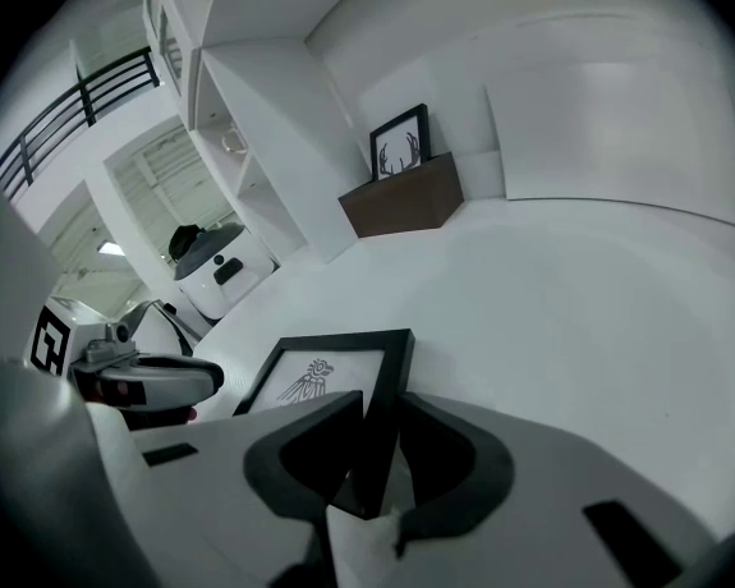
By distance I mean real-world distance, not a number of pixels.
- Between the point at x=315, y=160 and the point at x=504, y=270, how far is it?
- 37.6 centimeters
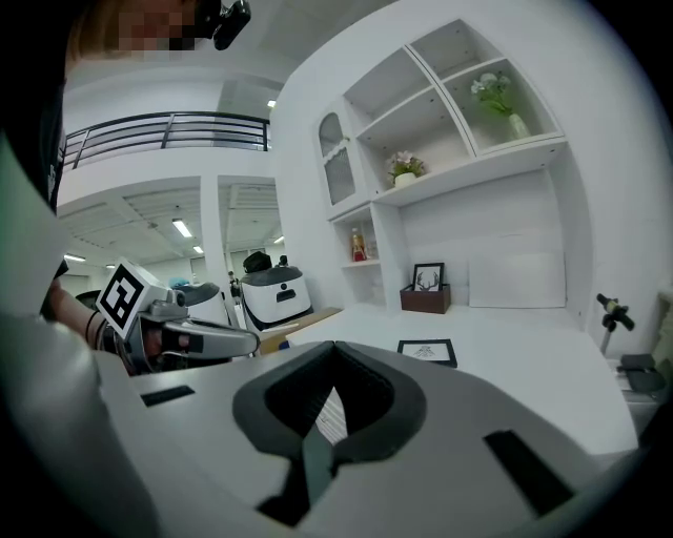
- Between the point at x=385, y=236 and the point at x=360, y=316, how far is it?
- 38.5 centimeters
